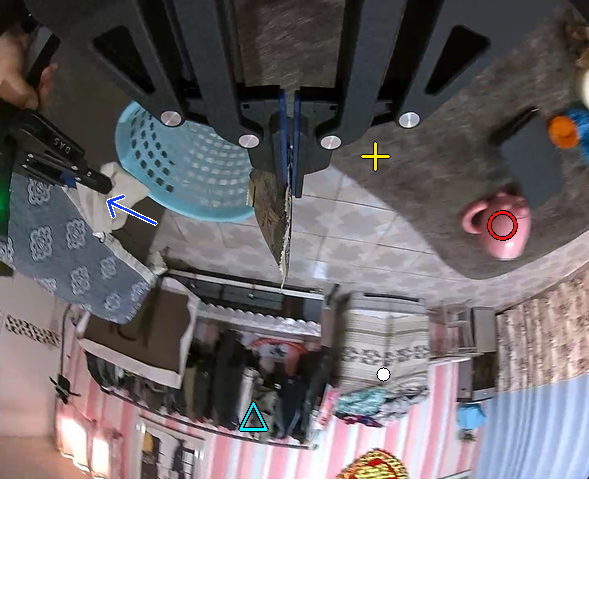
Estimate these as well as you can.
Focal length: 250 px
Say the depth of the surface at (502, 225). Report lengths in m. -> 0.23 meters
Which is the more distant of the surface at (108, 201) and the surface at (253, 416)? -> the surface at (253, 416)
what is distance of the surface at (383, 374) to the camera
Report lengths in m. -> 1.63 meters
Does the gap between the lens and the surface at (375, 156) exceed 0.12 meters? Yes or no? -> yes
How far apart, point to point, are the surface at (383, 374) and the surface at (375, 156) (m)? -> 1.86 meters
